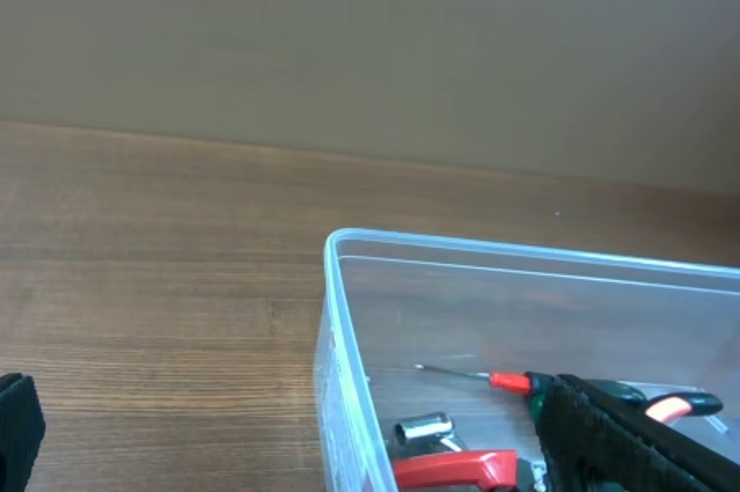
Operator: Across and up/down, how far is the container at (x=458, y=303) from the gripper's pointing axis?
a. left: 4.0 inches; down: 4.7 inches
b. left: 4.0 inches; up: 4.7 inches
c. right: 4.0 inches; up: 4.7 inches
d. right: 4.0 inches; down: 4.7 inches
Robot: d. right: 4.0 inches; down: 4.7 inches
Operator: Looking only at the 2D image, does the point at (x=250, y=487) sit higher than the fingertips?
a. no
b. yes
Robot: a. no
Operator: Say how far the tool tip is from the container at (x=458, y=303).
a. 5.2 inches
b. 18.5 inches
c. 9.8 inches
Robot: c. 9.8 inches
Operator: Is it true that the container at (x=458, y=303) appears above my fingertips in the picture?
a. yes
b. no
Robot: a. yes
